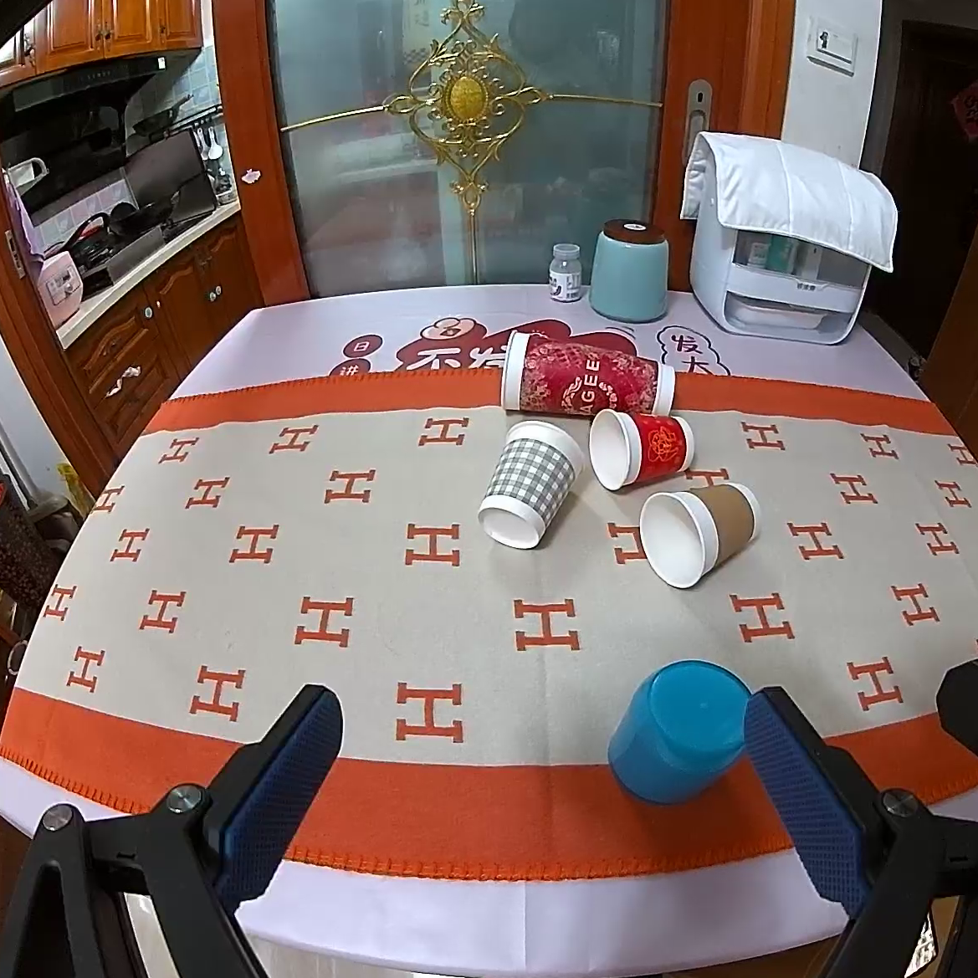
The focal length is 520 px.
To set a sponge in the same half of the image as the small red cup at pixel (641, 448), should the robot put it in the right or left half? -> right
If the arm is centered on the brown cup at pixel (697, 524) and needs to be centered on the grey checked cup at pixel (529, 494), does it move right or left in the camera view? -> left
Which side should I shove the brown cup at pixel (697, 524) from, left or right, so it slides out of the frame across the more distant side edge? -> right
